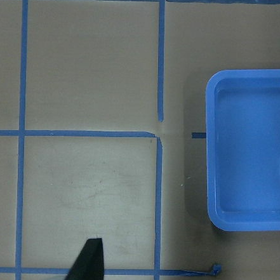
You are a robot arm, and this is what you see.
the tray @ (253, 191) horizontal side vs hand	Right
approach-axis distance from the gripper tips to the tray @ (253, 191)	34.7 cm
